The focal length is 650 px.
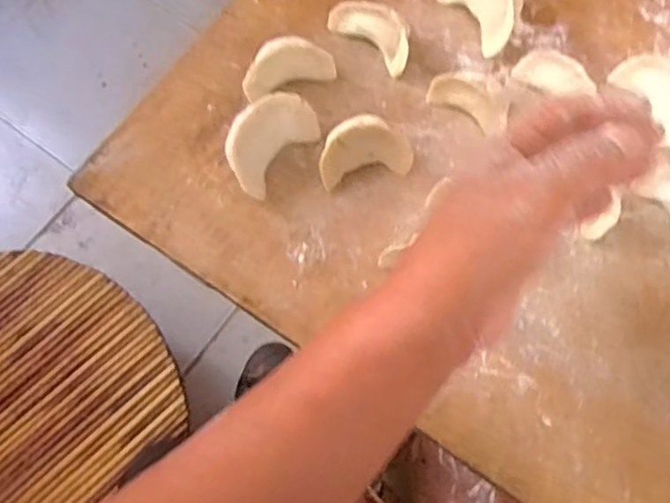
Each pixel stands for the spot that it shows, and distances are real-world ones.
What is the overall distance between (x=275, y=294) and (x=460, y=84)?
0.174 m

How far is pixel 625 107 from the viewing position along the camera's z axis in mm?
308

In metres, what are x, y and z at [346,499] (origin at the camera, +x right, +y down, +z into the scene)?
(0.005, 0.115, 0.302)

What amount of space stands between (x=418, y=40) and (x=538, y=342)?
21.4 cm

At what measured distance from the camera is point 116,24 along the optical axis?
100.1cm

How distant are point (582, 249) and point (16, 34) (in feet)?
2.718

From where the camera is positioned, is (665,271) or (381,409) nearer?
(381,409)

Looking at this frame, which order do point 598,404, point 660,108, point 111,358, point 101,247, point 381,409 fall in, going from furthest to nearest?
point 101,247
point 111,358
point 660,108
point 598,404
point 381,409

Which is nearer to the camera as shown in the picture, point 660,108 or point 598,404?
point 598,404

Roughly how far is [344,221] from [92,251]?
56.3 cm

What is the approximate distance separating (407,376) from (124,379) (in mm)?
493

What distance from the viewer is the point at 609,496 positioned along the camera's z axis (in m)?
0.345

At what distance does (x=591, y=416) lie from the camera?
0.359m

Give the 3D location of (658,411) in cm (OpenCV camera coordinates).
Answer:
(17.8, 8.8, 35.9)

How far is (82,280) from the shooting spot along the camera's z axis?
72.1 cm

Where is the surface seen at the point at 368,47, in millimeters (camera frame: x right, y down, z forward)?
(22, -135, 432)

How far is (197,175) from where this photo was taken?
1.330 ft

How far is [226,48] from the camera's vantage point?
435 millimetres

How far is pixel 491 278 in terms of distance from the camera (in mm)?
265

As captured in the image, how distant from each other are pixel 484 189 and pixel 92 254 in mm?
701

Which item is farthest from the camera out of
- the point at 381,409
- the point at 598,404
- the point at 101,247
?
the point at 101,247

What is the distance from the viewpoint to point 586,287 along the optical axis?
38.5 centimetres

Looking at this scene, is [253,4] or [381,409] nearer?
[381,409]
